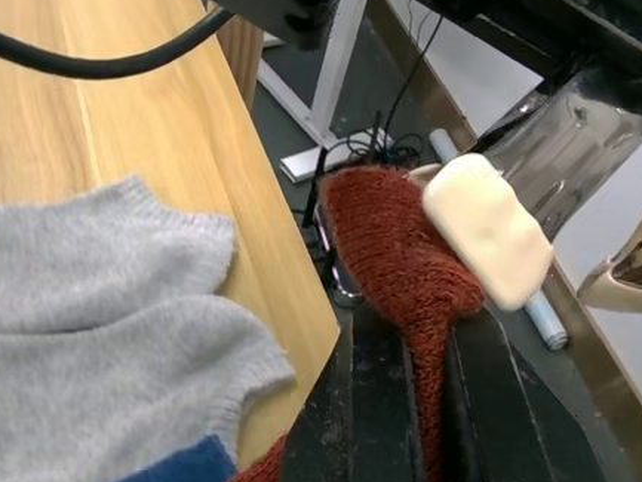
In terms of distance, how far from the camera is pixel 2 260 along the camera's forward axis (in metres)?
0.295

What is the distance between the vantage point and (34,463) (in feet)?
0.771

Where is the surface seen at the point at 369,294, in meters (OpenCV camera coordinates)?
(0.007, 0.007, 0.076)

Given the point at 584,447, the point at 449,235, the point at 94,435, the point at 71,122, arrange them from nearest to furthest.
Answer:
the point at 584,447 → the point at 449,235 → the point at 94,435 → the point at 71,122

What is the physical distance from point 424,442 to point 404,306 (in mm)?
17

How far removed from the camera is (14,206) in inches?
12.50

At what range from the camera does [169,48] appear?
190 millimetres

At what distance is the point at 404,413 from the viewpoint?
2.49 inches

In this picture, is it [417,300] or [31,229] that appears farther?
[31,229]

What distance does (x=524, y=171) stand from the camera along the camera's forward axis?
9.5 cm

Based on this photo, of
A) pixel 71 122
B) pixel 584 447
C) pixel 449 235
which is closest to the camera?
pixel 584 447

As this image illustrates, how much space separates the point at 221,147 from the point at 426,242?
324mm

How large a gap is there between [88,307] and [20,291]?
1.26 inches

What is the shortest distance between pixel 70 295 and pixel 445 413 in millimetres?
263

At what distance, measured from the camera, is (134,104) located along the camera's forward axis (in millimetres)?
397

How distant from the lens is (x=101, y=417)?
0.254 meters

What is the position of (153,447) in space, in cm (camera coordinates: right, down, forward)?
(-7.0, 8.6, 24.7)

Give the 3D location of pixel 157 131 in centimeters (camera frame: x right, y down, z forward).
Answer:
(-10.6, -7.2, 38.8)

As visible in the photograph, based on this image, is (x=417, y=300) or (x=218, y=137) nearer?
(x=417, y=300)

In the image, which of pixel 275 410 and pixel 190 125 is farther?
pixel 190 125

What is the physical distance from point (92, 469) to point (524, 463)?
220mm

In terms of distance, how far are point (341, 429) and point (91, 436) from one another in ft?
0.708

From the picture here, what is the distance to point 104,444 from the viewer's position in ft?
0.807
